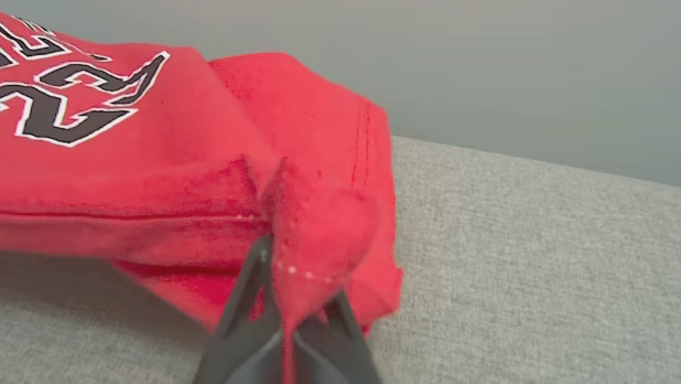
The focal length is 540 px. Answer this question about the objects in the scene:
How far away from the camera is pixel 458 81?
41.2 cm

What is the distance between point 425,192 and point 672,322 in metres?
0.10

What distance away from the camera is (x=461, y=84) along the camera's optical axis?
1.356 feet

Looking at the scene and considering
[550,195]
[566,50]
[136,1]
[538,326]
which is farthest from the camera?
[136,1]

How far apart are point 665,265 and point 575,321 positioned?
5.5cm

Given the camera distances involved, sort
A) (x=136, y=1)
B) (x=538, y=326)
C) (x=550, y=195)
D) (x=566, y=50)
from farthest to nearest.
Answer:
1. (x=136, y=1)
2. (x=566, y=50)
3. (x=550, y=195)
4. (x=538, y=326)

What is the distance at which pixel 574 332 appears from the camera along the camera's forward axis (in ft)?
0.62

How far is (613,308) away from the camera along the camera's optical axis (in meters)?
0.20

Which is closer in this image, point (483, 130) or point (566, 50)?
point (566, 50)

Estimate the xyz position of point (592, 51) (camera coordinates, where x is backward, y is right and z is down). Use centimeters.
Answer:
(-37.4, 16.2, -9.1)

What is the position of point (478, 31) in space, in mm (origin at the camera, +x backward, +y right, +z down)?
(-382, 93, -108)

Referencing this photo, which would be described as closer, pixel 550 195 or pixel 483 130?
pixel 550 195

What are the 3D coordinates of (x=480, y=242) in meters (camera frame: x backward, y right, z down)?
(-0.213, 0.053, 0.019)

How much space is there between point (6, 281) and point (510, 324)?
0.17 m

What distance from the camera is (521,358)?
6.98 inches

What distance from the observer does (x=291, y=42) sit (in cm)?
42.2

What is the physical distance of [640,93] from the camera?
0.39 metres

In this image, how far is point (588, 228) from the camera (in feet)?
0.75

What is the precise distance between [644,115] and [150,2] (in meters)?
0.38

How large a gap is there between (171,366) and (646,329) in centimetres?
15.8

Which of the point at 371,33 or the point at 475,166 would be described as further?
the point at 371,33

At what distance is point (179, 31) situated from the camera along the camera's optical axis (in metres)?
0.44

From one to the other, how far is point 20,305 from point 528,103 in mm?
359
